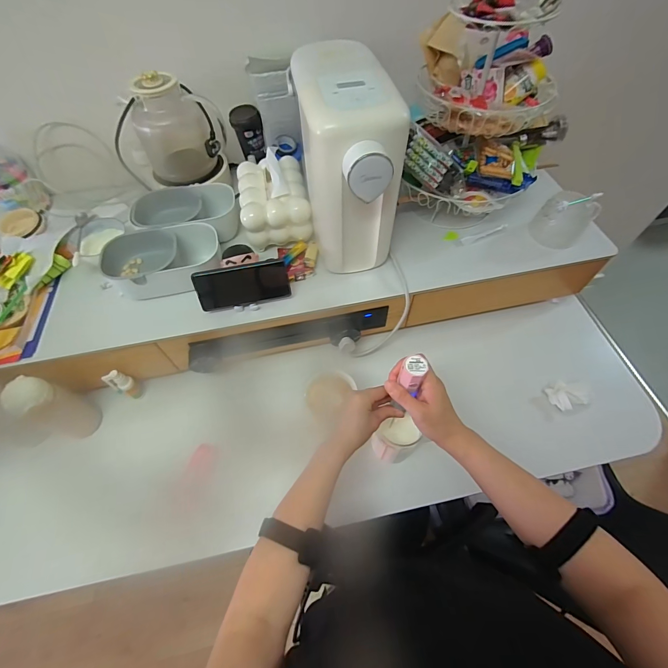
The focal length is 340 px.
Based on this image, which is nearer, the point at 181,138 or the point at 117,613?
the point at 181,138

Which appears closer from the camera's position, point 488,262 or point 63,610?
point 488,262

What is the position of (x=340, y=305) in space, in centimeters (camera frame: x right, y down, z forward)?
(1.3, -5.7, 68.2)

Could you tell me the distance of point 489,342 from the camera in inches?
28.71

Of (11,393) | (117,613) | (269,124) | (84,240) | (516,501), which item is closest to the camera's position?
(516,501)

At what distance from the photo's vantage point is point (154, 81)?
2.104 ft

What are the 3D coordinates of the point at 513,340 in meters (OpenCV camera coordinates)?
(0.374, 0.014, 0.711)

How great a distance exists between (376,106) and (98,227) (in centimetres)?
62.7

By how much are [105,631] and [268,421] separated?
96.5 centimetres

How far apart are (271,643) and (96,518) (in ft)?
2.057

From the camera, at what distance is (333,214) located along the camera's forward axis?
56.0 cm

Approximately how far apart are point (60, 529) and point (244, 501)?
37.1 centimetres

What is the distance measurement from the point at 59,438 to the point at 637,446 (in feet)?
3.690

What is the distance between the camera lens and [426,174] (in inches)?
24.20

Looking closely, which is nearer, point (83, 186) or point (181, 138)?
point (181, 138)

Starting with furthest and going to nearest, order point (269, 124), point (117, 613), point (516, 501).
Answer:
point (117, 613)
point (269, 124)
point (516, 501)

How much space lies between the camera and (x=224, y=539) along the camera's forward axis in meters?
0.835

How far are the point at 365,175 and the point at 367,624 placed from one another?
0.822 meters

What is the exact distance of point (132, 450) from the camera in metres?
0.774

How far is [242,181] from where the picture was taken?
27.78 inches

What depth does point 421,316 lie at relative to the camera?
764 millimetres

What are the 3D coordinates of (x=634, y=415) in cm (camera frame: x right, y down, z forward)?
(58.1, 15.7, 65.9)

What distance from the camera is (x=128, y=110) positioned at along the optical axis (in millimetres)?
666
